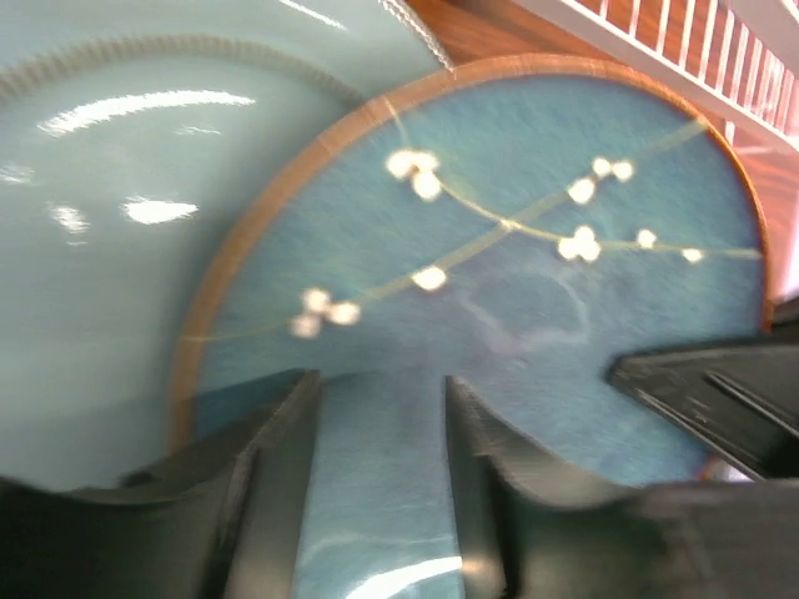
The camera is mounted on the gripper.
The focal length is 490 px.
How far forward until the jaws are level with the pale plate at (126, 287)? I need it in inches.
0.5

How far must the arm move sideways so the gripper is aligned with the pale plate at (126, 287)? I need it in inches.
2.8 to the left

